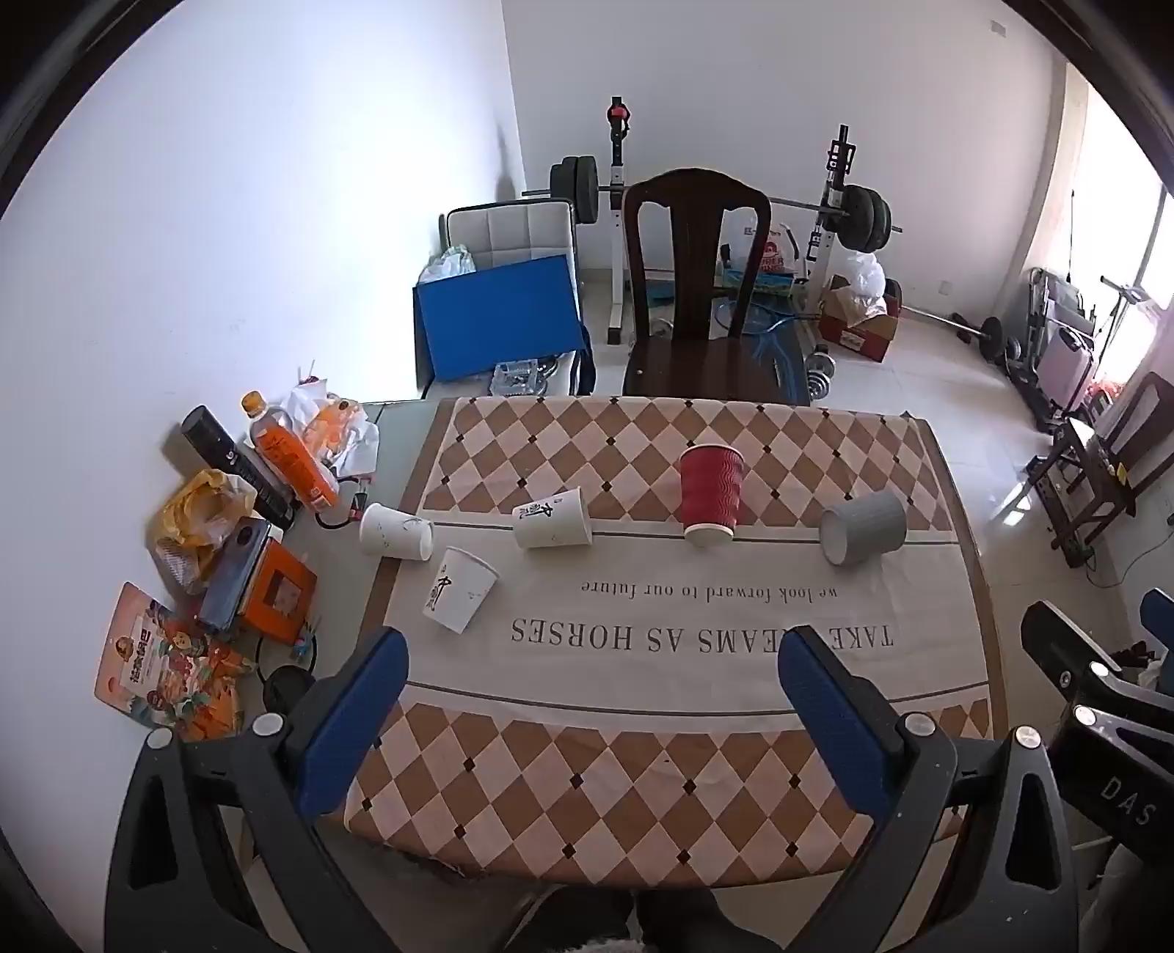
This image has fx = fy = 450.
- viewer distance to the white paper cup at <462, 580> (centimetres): 49.6
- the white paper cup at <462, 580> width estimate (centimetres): 6.1
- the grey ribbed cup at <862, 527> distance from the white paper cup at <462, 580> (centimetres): 48.3
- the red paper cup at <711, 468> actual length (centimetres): 12.8
